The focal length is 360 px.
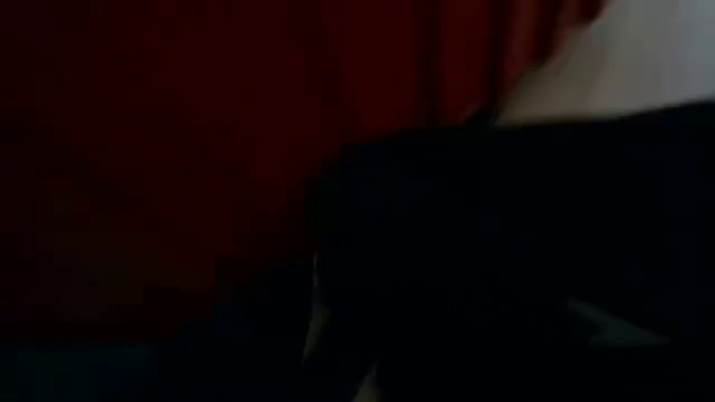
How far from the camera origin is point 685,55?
0.190 meters

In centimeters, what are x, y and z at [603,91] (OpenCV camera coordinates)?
(12.9, -6.0, 19.0)

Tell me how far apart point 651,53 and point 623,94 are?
0.035 meters

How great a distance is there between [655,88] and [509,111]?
7.2 centimetres

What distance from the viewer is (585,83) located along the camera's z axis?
0.195 m

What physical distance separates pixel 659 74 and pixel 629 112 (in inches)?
1.33

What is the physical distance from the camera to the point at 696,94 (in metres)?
0.178

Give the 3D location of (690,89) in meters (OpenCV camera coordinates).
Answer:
(0.166, -0.058, 0.180)

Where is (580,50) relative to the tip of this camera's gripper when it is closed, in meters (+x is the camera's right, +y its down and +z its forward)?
(0.117, -0.108, 0.097)

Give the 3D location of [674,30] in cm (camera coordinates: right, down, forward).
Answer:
(17.5, -9.7, 19.9)

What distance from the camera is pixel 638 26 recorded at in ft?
0.677

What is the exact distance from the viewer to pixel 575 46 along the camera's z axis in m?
0.210

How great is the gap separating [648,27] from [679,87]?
47 millimetres

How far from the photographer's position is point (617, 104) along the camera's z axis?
185 mm

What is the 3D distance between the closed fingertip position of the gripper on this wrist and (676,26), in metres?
0.224

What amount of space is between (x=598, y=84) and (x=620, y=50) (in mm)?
29

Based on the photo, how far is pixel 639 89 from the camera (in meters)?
0.186

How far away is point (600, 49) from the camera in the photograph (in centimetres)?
20.4

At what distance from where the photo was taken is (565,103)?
192 millimetres

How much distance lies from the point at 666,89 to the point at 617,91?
0.022m
